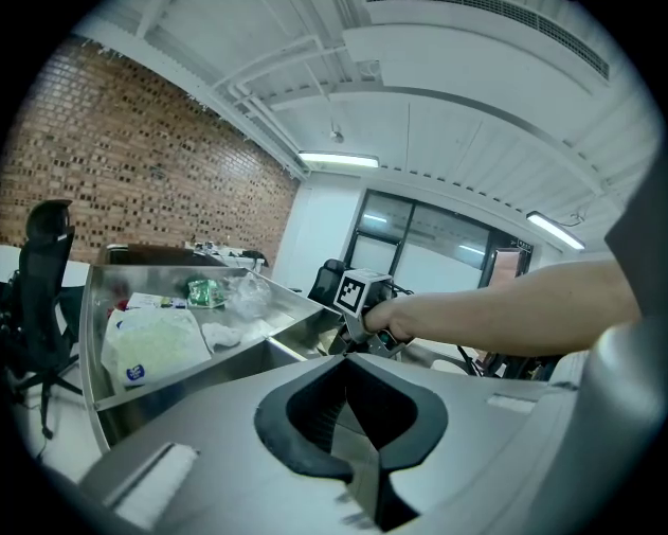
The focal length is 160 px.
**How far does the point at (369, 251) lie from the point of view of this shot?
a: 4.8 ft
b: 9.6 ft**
b: 9.6 ft

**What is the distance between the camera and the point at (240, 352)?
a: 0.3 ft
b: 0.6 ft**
b: 0.6 ft

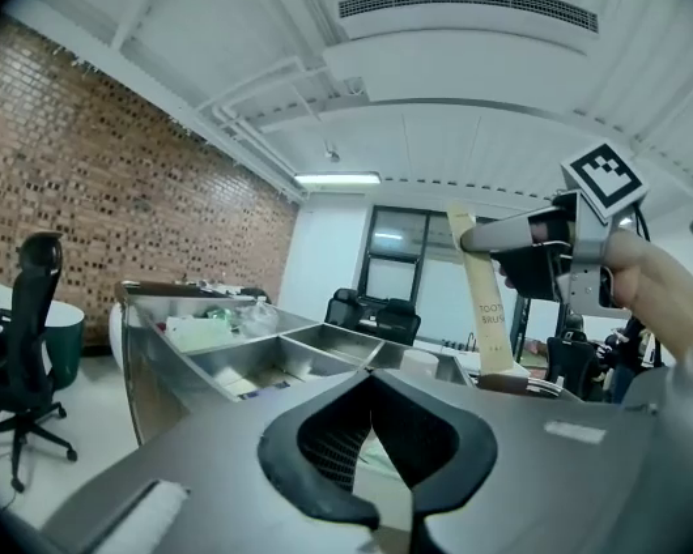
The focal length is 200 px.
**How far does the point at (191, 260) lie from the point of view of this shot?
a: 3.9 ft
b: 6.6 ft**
b: 6.6 ft

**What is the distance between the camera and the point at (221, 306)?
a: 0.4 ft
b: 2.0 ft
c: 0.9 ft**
b: 2.0 ft

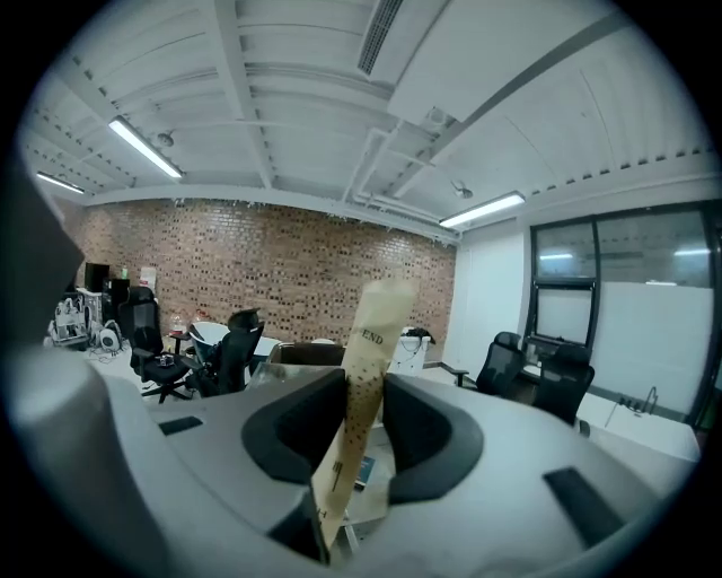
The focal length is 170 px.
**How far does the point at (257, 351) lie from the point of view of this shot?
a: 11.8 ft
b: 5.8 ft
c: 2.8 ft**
b: 5.8 ft

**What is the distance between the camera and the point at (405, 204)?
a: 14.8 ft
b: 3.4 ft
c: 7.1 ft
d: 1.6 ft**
c: 7.1 ft

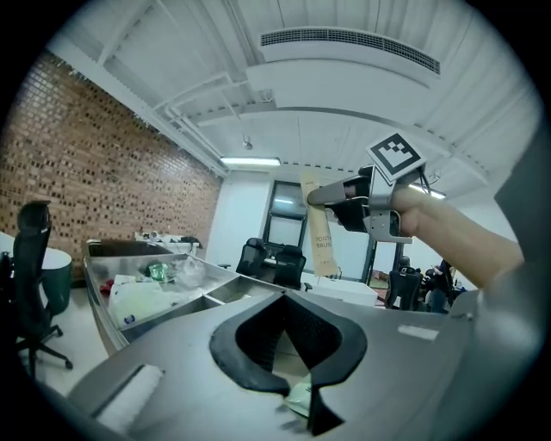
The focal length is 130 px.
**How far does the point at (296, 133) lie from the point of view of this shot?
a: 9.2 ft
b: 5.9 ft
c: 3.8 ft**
b: 5.9 ft

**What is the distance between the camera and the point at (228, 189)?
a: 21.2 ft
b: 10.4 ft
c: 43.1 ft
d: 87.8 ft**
b: 10.4 ft

